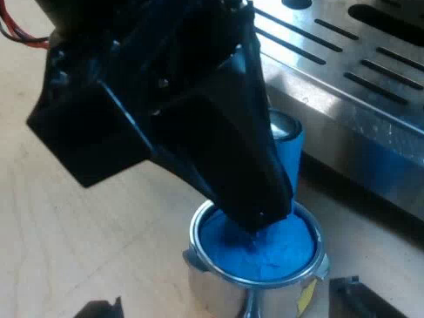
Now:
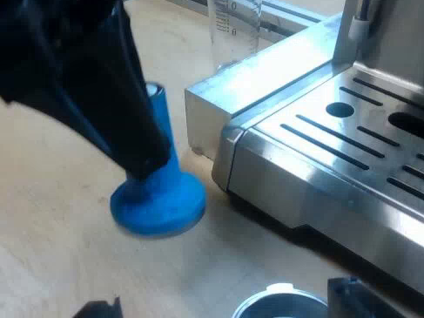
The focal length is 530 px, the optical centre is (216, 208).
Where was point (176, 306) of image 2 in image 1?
[122, 216]
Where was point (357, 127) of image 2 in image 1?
[314, 20]
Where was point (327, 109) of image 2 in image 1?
[283, 1]
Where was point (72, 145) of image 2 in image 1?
[6, 49]
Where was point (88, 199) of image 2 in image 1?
[25, 108]
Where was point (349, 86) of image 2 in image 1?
out of view
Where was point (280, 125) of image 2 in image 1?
hidden
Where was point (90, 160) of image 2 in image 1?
[26, 66]
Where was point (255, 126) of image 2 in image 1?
hidden
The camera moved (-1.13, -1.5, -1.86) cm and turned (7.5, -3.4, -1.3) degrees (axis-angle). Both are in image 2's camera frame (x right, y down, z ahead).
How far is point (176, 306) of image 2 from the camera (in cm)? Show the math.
In image 1: (122, 216)
Lens distortion: small
With the camera's turn undone = (122, 216) rotated by (-7.5, 3.4, 1.3) degrees = (152, 284)
Disparity in x = 152 − 176 = -24 px
Pixels from centre = 152 − 216 = -64 px
Depth = (focal length × move right − pixels from centre × move ahead) / disparity = (530 × (-1.13) − (-64) × (-1.86)) / (-24) = (-598.9 − 119.04) / (-24) = -717.94 / (-24) = 29.9 cm
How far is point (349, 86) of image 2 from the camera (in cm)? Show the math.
In image 1: out of view, so can't triangulate
Depth by eye ≈ 37.3 cm
